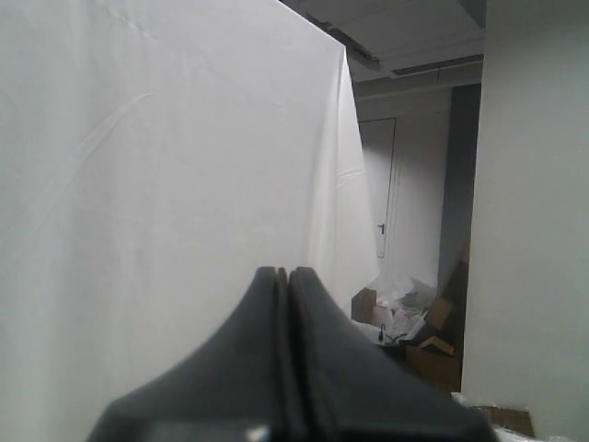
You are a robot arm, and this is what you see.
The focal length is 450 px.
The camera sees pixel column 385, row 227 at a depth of 5088 millimetres.
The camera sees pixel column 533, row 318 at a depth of 2740 millimetres.
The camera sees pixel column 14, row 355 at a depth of 662 millimetres.
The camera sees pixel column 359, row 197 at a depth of 1247 millimetres.
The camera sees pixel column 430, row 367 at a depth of 3312 millimetres.
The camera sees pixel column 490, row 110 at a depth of 3099 millimetres.
